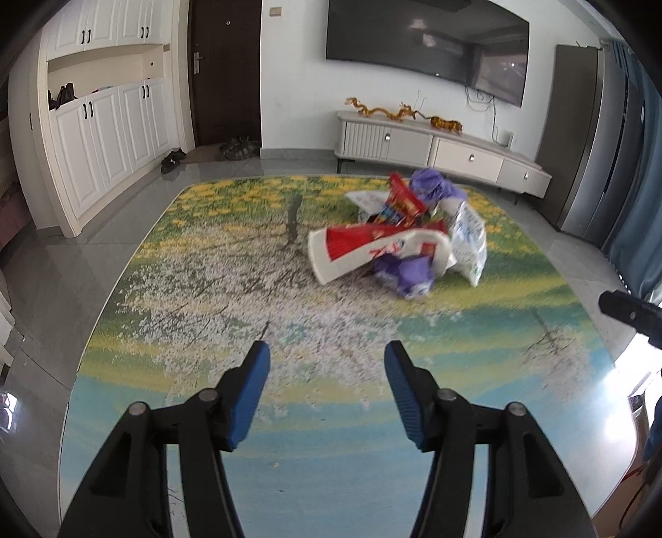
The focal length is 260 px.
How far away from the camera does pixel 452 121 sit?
141.6 centimetres

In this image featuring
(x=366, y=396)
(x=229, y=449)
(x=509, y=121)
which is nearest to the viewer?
(x=229, y=449)

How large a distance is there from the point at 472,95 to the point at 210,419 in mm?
2227

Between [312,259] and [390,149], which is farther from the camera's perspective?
[390,149]

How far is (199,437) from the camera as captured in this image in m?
0.053

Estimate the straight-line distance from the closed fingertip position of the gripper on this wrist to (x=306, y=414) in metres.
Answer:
0.058

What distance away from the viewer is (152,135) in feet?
5.480

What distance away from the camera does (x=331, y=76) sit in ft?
4.455

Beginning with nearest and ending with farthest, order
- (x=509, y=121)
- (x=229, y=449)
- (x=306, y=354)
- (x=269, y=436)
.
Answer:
(x=229, y=449) < (x=269, y=436) < (x=306, y=354) < (x=509, y=121)

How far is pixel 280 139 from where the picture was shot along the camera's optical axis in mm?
1738

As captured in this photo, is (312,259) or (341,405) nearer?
(341,405)

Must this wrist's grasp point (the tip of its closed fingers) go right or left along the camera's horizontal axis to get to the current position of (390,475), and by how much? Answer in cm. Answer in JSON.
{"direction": "right", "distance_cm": 3.9}

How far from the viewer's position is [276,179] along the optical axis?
1.353ft

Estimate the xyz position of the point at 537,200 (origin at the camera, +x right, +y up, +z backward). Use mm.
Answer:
(1861, 698, -1604)

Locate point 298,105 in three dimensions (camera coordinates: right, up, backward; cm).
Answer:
(-21.0, 126.3, -153.4)

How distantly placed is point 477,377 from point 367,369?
0.092m

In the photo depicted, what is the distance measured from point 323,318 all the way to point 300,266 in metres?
0.067

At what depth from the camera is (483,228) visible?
257mm

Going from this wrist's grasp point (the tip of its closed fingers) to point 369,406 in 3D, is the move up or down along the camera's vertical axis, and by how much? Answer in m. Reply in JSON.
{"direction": "down", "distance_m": 0.051}

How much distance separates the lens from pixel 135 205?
1.354m

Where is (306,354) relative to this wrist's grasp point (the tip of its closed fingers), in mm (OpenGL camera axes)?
(-15, -21, -51)

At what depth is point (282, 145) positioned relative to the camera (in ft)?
5.833

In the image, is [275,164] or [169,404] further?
[275,164]

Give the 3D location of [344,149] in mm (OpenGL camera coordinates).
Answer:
(109, 842, -1503)

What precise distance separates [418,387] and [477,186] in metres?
2.136

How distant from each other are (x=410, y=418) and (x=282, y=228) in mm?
266

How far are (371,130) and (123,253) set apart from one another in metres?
1.592
